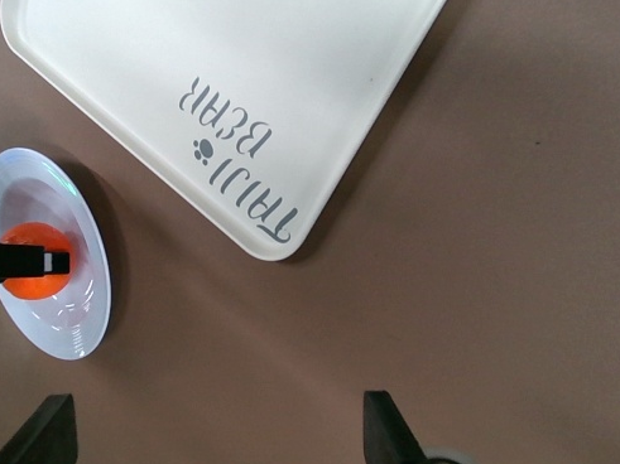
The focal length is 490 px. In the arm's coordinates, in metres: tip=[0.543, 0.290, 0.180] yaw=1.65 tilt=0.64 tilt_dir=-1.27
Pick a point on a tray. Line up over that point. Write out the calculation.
Tray: at (240, 48)
Where the gripper would land: (402, 257)
Offset right in the image ≈ -0.119 m
Offset up in the image ≈ 0.130 m
Image right, in the arm's axes = (cos(yaw), sin(yaw)) = (cos(1.65), sin(1.65)) = (-0.079, 0.997)
Image up, in the arm's axes = (-sin(yaw), cos(yaw)) = (-0.997, -0.079)
Move = offset right × image right + offset up × image up = -0.119 × (-0.079, 0.997) + 0.130 × (-0.997, -0.079) = (-0.120, -0.129) m
New position = tip + move = (0.543, 0.290) + (-0.120, -0.129) = (0.423, 0.161) m
Distance to move = √((-0.120)² + (-0.129)²) = 0.176 m
Lined up already (within 0.02 m)? 0.176 ≥ 0.02, so no
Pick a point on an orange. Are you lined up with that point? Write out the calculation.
Orange: at (32, 232)
Where the gripper would land: (402, 257)
Offset right in the image ≈ -0.337 m
Offset up in the image ≈ -0.024 m (measured parallel to the ground, though from here the point appears above the landing spot)
Image right, in the arm's axes = (cos(yaw), sin(yaw)) = (cos(1.65), sin(1.65)) = (-0.079, 0.997)
Image up, in the arm's axes = (-sin(yaw), cos(yaw)) = (-0.997, -0.079)
Move = offset right × image right + offset up × image up = -0.337 × (-0.079, 0.997) + (-0.024) × (-0.997, -0.079) = (0.051, -0.334) m
New position = tip + move = (0.543, 0.290) + (0.051, -0.334) = (0.594, -0.044) m
Distance to move = √(0.051² + (-0.334)²) = 0.338 m
Lined up (within 0.02 m)? 0.338 ≥ 0.02, so no
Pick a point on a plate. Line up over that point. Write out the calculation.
Plate: at (24, 187)
Where the gripper would land: (402, 257)
Offset right in the image ≈ -0.372 m
Offset up in the image ≈ 0.013 m
Image right, in the arm's axes = (cos(yaw), sin(yaw)) = (cos(1.65), sin(1.65)) = (-0.079, 0.997)
Image up, in the arm's axes = (-sin(yaw), cos(yaw)) = (-0.997, -0.079)
Move = offset right × image right + offset up × image up = -0.372 × (-0.079, 0.997) + 0.013 × (-0.997, -0.079) = (0.016, -0.372) m
New position = tip + move = (0.543, 0.290) + (0.016, -0.372) = (0.559, -0.082) m
Distance to move = √(0.016² + (-0.372)²) = 0.372 m
Lined up already (within 0.02 m)? 0.372 ≥ 0.02, so no
